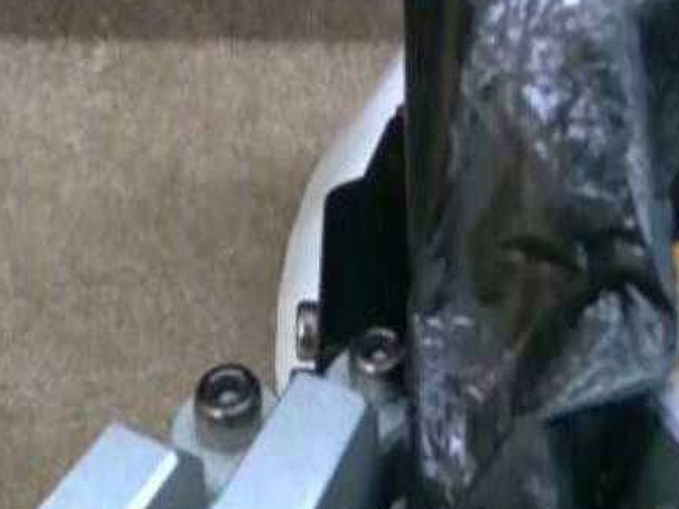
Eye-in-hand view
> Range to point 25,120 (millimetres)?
Roughly 389 millimetres.
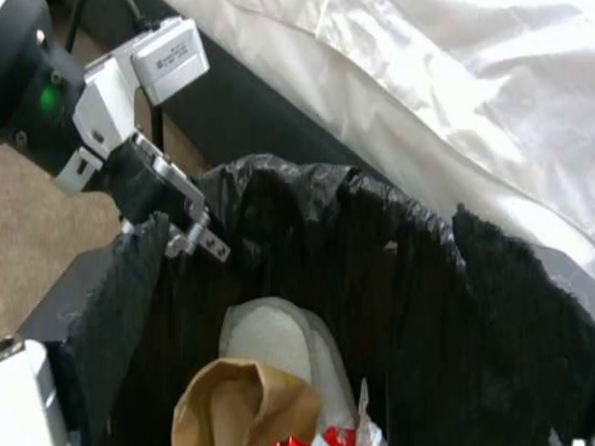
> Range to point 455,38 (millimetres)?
Roughly 268 millimetres.
